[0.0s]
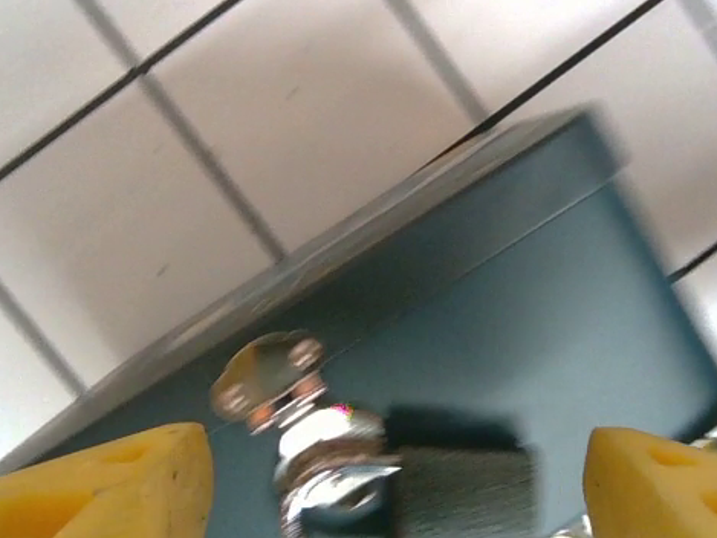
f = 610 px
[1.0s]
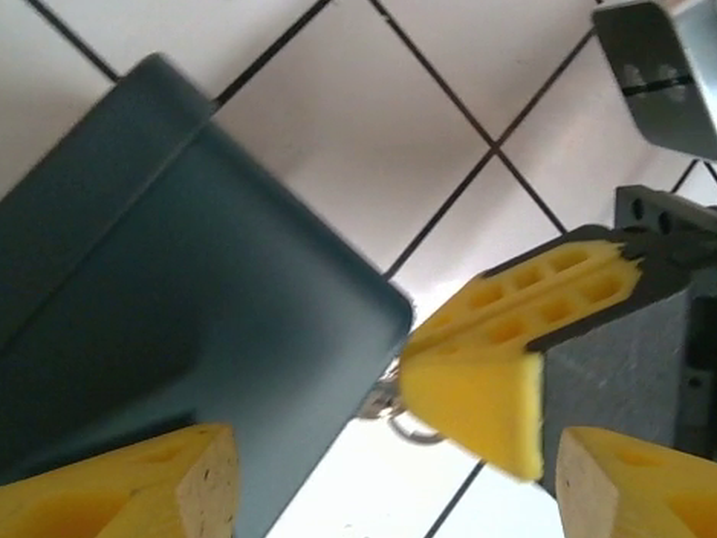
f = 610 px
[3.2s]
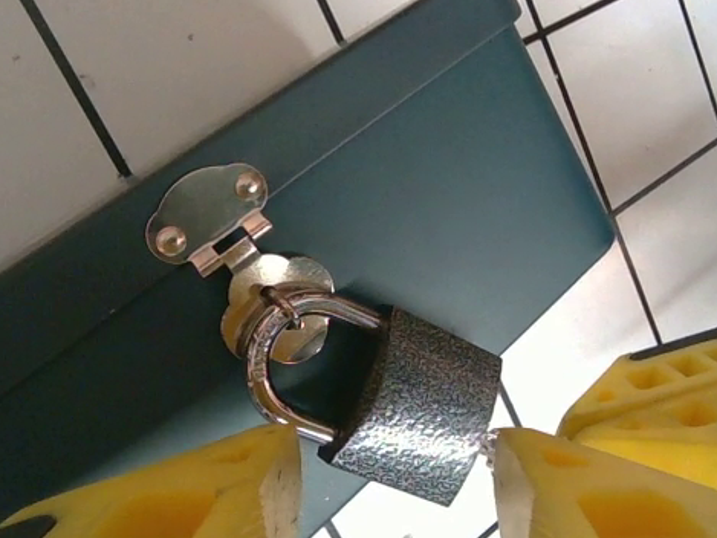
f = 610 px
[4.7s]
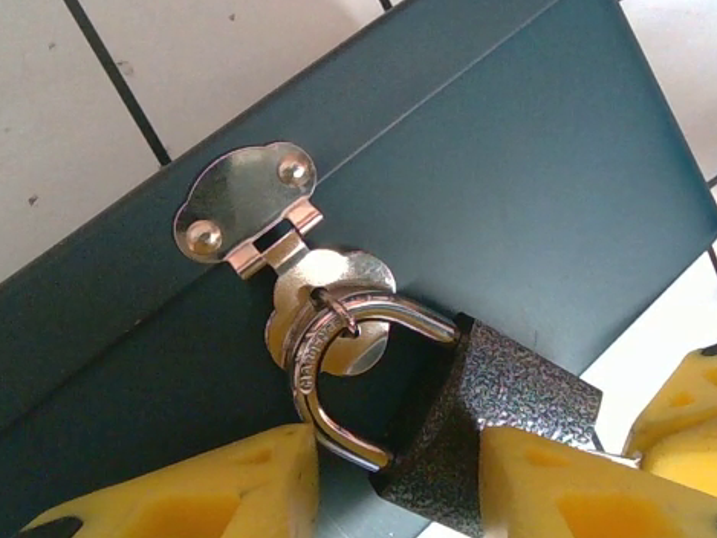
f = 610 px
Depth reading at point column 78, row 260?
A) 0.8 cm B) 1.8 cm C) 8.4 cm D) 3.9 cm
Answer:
C
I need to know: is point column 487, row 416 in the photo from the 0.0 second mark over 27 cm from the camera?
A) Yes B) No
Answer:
B
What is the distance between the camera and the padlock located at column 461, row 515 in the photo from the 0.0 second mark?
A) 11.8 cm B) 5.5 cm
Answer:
A
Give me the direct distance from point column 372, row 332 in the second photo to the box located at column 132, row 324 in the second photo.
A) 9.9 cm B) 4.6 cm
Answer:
B
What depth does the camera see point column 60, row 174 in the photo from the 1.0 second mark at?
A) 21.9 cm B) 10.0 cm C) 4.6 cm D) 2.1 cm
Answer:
B
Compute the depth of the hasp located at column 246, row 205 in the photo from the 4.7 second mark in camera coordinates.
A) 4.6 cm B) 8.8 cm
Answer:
B
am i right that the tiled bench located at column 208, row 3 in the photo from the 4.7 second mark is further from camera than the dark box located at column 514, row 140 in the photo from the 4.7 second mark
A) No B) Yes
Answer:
B
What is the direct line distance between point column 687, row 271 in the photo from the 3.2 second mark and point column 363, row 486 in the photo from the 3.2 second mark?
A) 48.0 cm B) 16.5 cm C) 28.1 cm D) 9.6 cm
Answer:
C
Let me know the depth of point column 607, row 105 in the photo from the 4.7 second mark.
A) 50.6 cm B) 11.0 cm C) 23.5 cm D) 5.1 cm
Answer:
B
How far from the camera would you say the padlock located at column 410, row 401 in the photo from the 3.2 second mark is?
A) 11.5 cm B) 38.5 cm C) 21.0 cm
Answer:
A
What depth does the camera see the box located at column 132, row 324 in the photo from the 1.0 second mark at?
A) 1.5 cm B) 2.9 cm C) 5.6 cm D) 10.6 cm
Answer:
D
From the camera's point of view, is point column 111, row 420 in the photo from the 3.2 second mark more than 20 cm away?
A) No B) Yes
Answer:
A
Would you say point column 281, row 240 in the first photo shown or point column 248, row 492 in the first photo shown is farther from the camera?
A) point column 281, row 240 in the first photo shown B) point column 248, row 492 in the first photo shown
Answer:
A
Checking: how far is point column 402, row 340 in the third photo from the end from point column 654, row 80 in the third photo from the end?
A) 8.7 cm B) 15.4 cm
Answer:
A
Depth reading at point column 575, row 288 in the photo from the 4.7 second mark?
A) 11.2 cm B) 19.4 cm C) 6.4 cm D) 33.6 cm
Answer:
A
